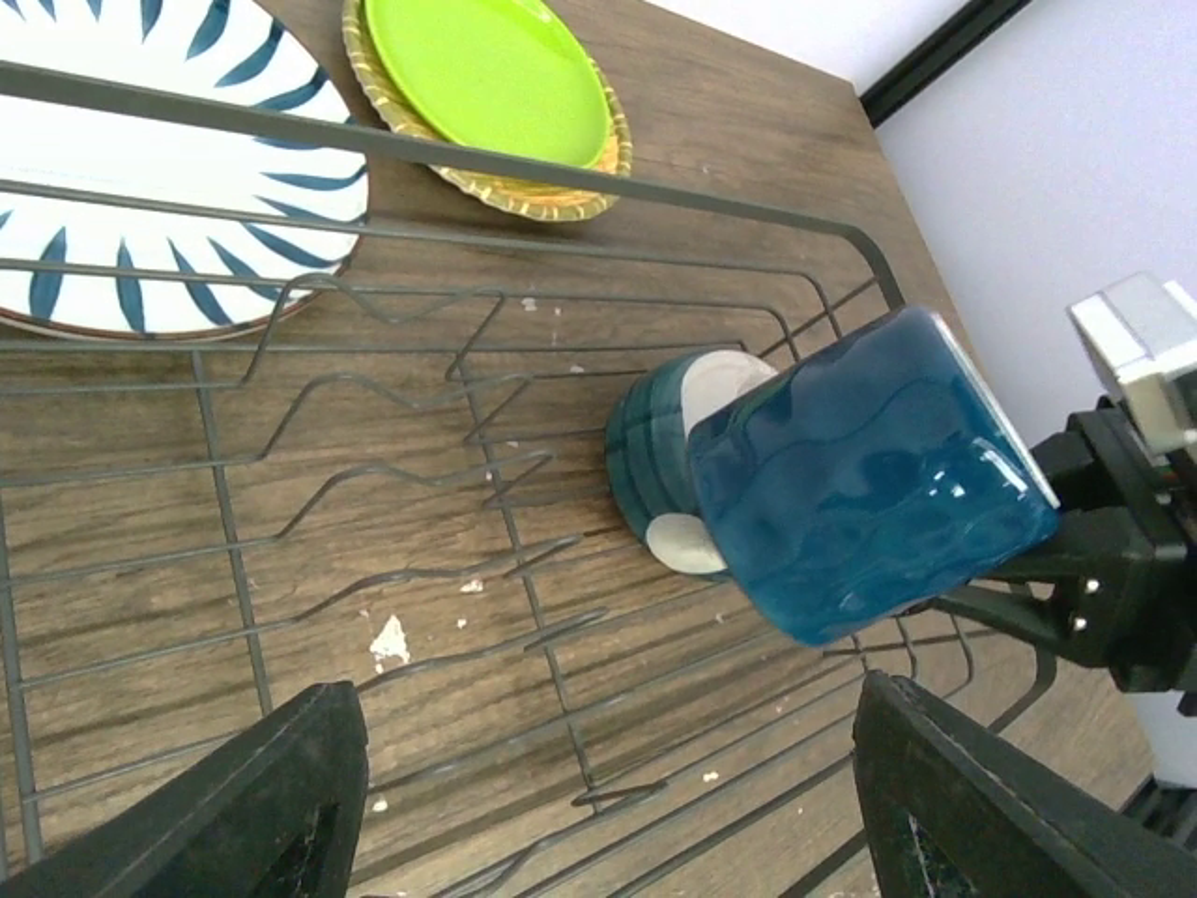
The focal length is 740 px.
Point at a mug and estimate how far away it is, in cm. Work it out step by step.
Position in the image: (866, 481)
Opposite edges: (726, 561), (998, 408)
Span in the image = √((998 − 726)² + (561 − 408)²) = 312 px
Real span ≈ 8.9 cm
Depth = focal length × real span ÷ span in the image = 740 × 8.9 ÷ 312 = 21.1 cm
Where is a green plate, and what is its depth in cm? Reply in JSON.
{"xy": [496, 73], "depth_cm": 42.1}
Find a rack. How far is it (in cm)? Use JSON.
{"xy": [275, 491], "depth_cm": 28.2}
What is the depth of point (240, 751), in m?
0.07
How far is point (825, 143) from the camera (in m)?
0.68
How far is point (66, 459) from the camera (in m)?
0.25
